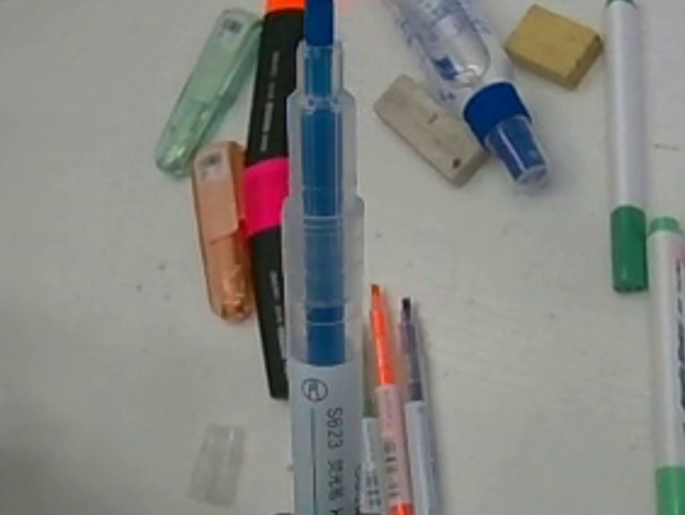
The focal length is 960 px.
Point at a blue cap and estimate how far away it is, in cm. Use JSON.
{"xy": [499, 122], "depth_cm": 36.6}
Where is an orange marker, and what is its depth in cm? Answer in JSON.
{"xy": [389, 406], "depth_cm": 38.1}
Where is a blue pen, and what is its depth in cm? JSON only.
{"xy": [319, 207], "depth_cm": 11.4}
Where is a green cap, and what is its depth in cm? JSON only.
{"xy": [676, 479], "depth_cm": 32.4}
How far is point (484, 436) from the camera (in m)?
0.367
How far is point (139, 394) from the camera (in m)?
0.442
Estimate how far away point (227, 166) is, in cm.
43.2
